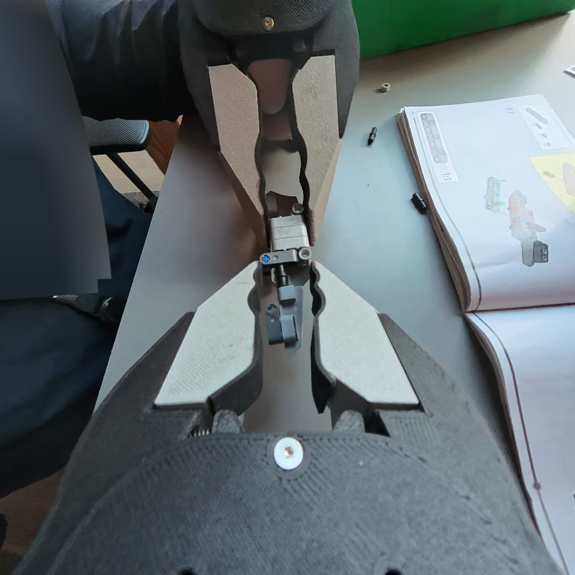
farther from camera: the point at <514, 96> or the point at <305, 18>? the point at <514, 96>
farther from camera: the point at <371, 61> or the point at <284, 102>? the point at <371, 61>
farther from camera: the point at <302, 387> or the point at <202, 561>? the point at <302, 387>
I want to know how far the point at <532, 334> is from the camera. 139 millimetres
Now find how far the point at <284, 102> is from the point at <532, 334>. 211 millimetres
